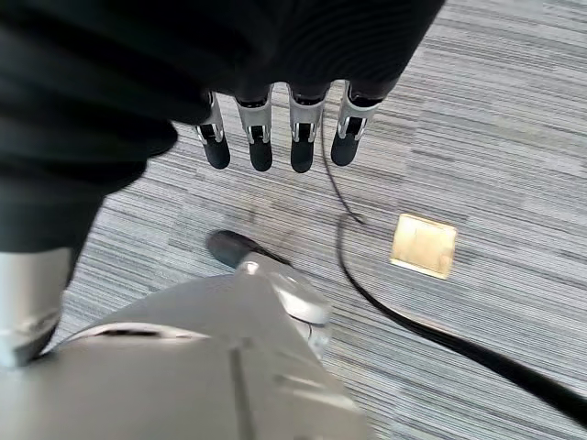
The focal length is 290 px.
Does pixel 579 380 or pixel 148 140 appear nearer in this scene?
pixel 148 140

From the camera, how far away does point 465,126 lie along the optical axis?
591 millimetres

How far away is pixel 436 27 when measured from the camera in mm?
625

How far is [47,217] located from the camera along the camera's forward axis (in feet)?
0.208

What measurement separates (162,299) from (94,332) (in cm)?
2.8

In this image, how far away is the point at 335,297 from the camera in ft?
1.807

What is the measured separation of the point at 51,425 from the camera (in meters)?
0.073

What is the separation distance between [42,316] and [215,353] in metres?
0.053

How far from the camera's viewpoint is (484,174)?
1.912ft

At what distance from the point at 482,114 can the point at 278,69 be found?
2.310ft

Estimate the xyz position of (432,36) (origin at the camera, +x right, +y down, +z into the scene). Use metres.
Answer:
(0.328, -0.425, 0.623)

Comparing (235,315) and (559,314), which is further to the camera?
(559,314)

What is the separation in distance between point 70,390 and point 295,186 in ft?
1.729

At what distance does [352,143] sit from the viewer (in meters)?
0.159

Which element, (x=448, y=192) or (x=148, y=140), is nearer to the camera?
(x=148, y=140)

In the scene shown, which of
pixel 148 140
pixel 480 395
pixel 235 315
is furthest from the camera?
pixel 480 395

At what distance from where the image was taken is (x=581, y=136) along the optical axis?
57.5cm

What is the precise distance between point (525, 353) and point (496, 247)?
0.203m

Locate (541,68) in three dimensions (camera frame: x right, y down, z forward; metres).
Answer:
(0.547, -0.347, 0.597)

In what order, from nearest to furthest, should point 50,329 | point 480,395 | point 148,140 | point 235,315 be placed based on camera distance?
1. point 148,140
2. point 50,329
3. point 235,315
4. point 480,395

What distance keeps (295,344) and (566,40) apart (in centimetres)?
89.0

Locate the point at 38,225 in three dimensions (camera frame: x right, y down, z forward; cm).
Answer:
(-5.3, -0.2, 6.4)

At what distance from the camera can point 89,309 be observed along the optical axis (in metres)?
0.577
